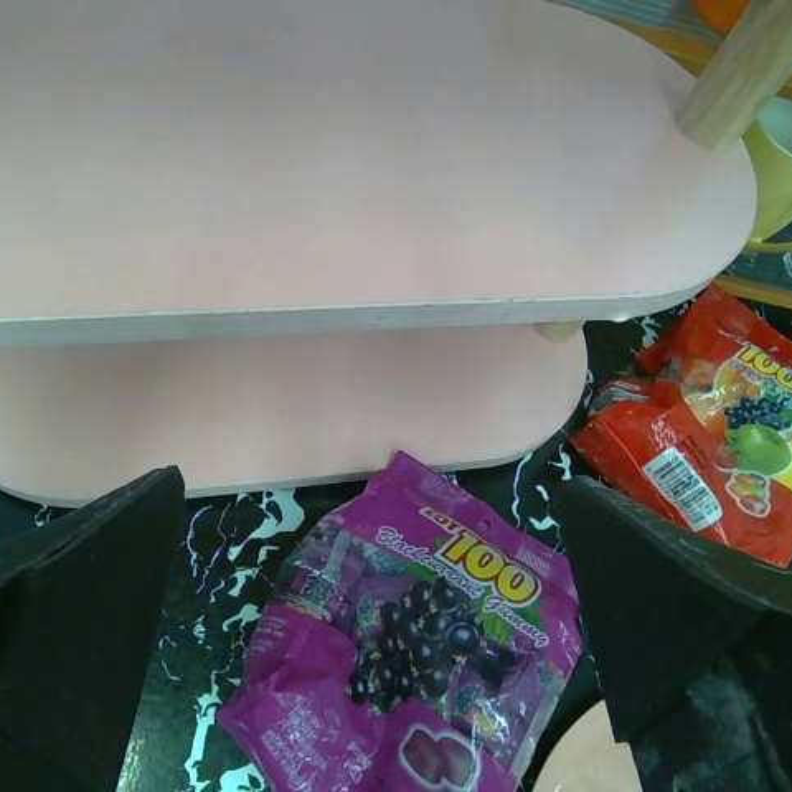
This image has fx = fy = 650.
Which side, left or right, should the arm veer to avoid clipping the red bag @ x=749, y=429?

left

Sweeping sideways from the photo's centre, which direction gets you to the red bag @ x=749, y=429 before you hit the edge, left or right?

right

